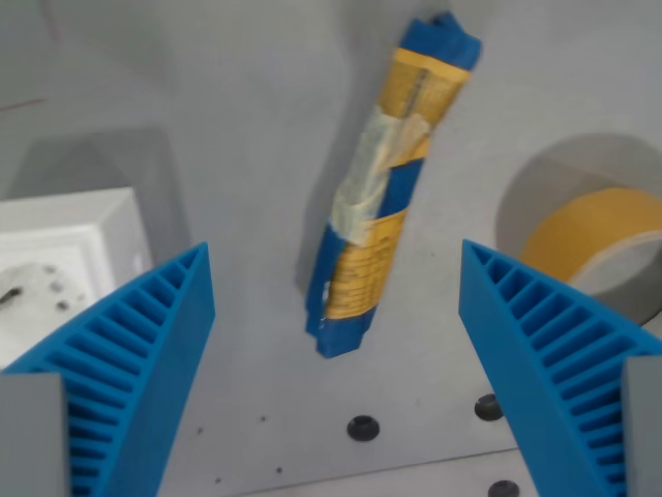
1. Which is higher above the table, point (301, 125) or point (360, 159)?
point (360, 159)
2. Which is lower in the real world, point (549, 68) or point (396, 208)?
point (549, 68)
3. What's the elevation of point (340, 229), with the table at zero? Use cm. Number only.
3.0
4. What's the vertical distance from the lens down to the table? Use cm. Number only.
27.9
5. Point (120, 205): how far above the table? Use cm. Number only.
2.0
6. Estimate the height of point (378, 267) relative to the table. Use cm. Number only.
2.6
